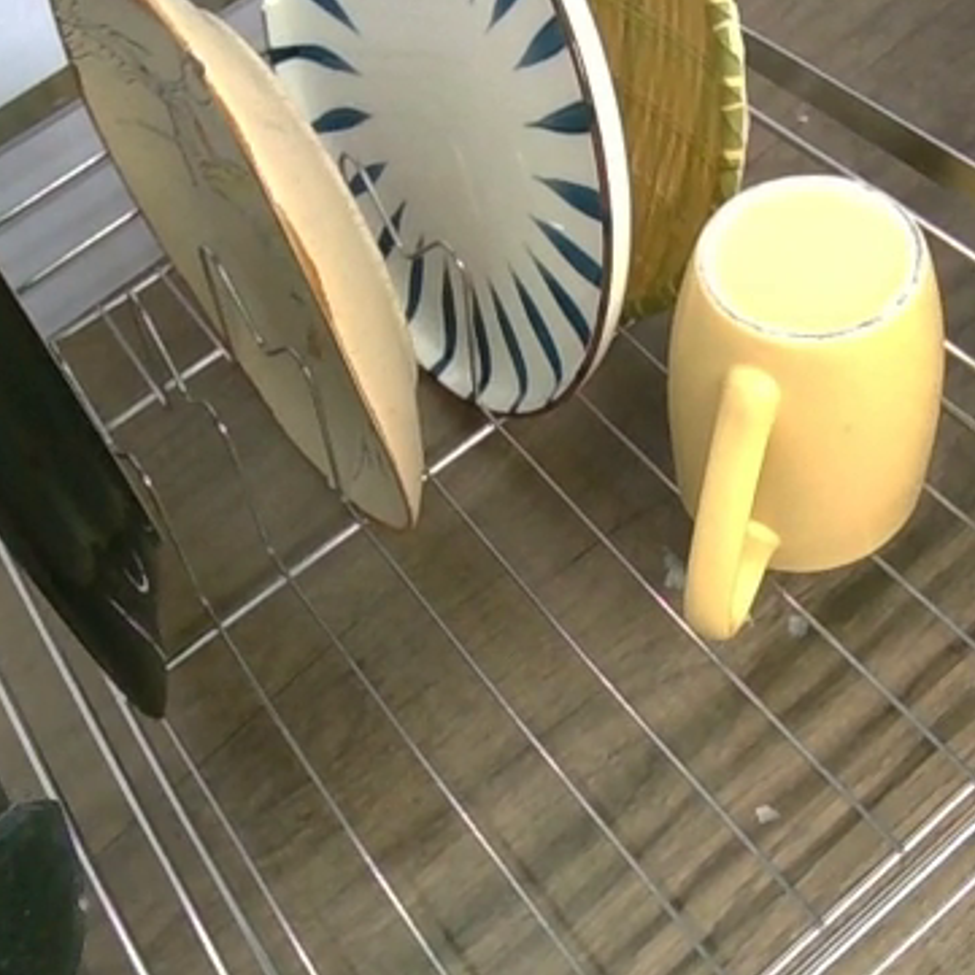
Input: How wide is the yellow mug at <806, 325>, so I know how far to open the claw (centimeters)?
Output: 7.2 centimeters or so.
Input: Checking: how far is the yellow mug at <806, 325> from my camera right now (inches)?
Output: Roughly 10.1 inches from the viewpoint.
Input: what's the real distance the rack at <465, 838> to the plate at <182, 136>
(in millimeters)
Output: Best guess: 249 millimeters.
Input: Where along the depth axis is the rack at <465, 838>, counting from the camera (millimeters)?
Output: The camera is 338 millimeters from the rack at <465, 838>.
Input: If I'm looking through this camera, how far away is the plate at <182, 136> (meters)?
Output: I'd say 0.353 meters.
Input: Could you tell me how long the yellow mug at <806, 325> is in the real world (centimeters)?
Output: Best guess, 11.7 centimeters.
